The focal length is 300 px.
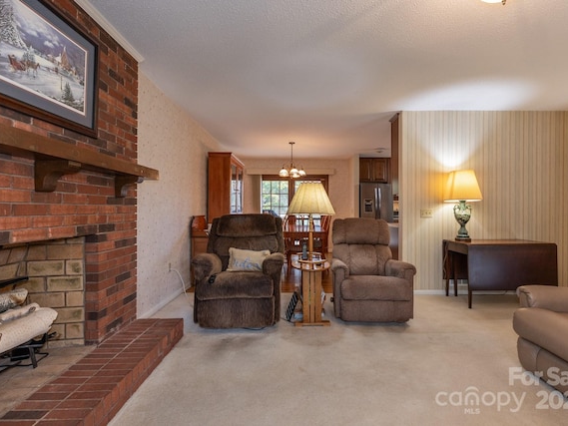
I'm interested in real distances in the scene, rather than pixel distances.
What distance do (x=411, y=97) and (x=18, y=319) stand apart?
153 inches

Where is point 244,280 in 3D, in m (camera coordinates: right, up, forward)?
(-0.35, -0.60, 2.67)

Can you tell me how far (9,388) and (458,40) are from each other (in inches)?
140

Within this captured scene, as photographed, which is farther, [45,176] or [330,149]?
[330,149]

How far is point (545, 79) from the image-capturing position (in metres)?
2.83

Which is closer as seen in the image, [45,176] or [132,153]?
[45,176]

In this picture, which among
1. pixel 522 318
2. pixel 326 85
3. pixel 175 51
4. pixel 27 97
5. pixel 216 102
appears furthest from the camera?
pixel 216 102

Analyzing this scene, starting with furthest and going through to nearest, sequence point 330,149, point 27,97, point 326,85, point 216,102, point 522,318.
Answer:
point 330,149, point 216,102, point 326,85, point 522,318, point 27,97

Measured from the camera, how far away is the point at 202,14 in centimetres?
196

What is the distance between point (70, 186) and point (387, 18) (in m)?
2.27

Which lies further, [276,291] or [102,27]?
[276,291]

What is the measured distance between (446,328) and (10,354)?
325 cm

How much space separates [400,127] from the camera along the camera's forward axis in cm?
391

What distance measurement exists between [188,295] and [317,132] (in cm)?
314

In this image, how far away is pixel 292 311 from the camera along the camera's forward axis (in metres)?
2.96

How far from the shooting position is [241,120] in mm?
4305

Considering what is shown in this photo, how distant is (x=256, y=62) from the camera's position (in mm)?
2586

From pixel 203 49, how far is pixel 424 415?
9.34 feet

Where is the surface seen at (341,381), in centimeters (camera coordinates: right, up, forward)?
(36, -106, 188)

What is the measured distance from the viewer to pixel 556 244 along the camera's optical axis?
3.42m

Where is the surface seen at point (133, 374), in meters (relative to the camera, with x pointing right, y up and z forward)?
(-0.87, -0.94, 1.77)

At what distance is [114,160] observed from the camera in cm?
193

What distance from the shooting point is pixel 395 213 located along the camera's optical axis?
622 cm
